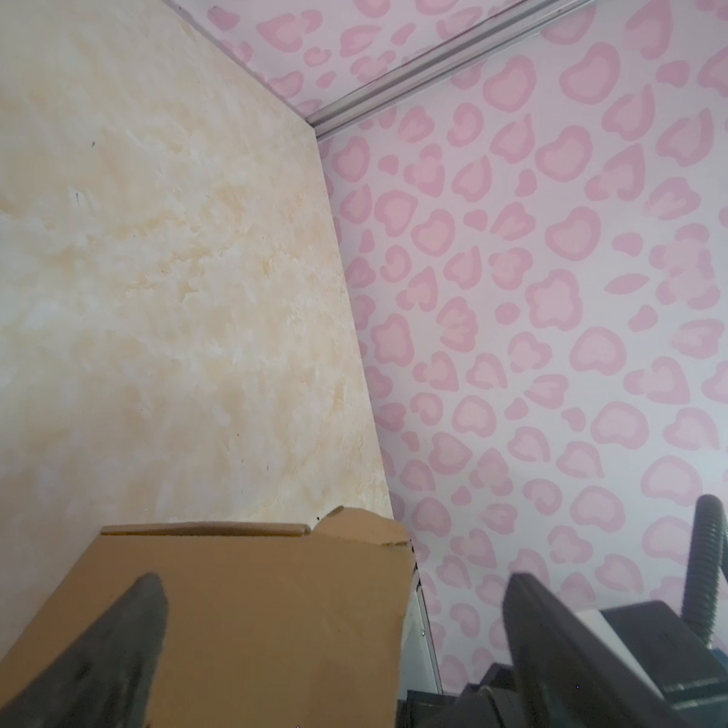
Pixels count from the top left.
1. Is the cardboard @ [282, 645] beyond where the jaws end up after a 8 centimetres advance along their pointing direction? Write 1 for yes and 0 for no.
0
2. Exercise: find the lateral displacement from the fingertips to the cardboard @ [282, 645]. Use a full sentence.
Relative to the jaws, the side-to-side position of the cardboard @ [282, 645] is 2 centimetres to the left.
